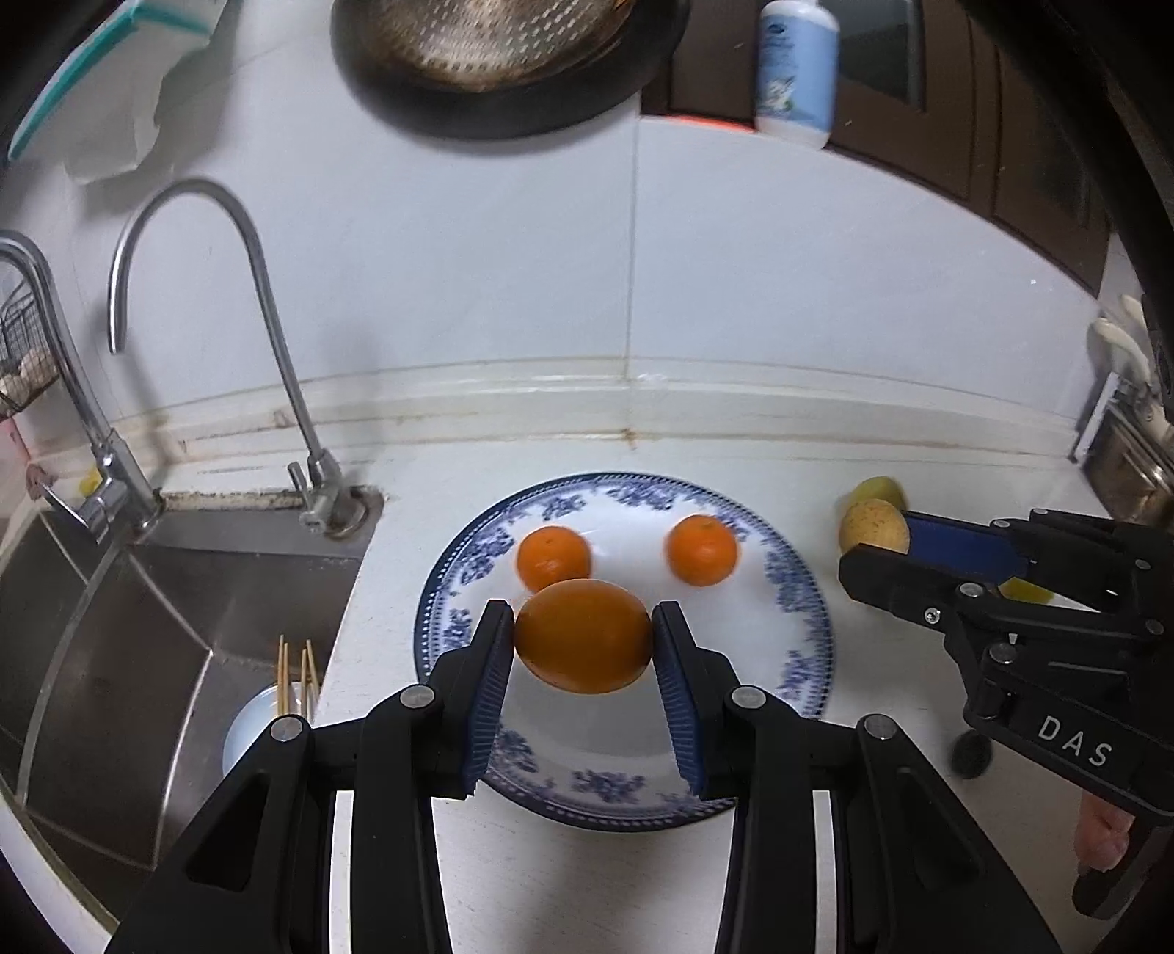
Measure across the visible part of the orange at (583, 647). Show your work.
Actual size ≈ 3.0 cm
Opposite edges: (583, 579), (583, 693)
Apparent size = 693 - 579 = 114 px
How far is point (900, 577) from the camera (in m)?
0.106
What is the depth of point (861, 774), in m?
0.055
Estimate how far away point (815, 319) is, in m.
0.308
